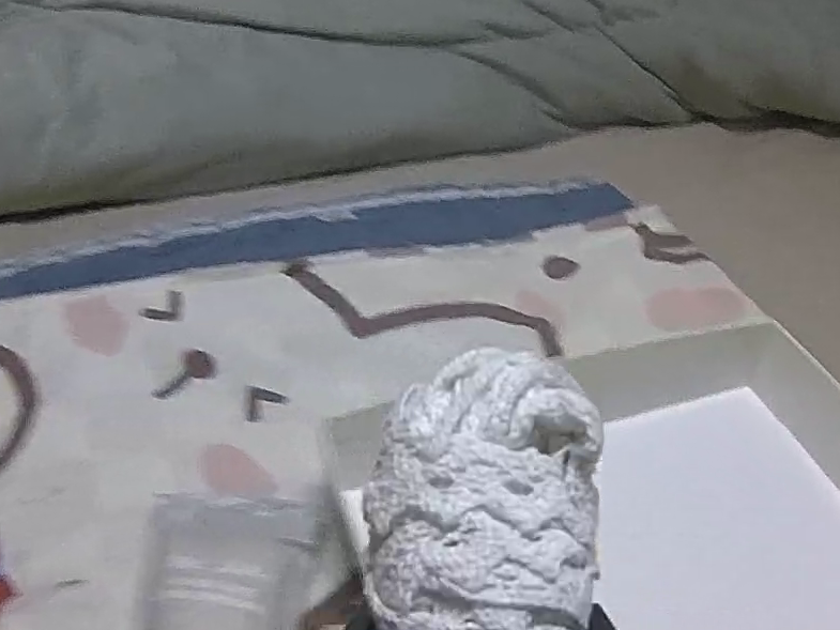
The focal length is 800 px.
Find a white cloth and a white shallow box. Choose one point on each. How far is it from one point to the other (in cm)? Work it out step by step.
White cloth: pixel (479, 497), depth ~ 13.2 cm
White shallow box: pixel (764, 522), depth ~ 40.5 cm
Offset across the image ~ 15.6 cm
Depth offset = 40.5 - 13.2 = 27.3 cm
Total distance = sqrt(offset across the image**2 + depth offset**2) = sqrt(15.6**2 + 27.3**2) = 31.4 cm
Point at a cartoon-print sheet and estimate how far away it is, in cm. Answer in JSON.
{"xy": [40, 420], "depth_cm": 38.5}
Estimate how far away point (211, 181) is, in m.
0.60
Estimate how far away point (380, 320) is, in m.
0.47
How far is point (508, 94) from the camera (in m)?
0.69
